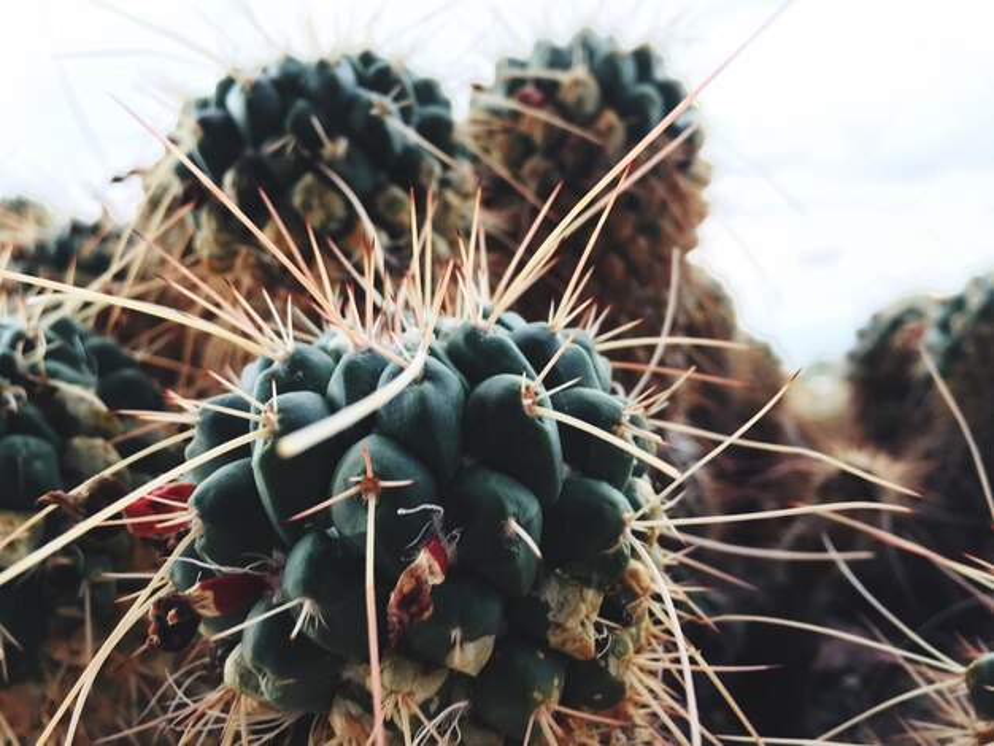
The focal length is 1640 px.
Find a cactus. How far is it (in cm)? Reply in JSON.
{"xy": [324, 156], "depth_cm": 41.3}
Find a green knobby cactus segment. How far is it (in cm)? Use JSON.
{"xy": [426, 524], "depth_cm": 30.3}
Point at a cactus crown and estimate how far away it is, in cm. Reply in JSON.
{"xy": [581, 148], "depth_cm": 47.3}
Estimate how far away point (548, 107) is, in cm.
47.6
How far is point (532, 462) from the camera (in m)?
0.313
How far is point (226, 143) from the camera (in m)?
0.419
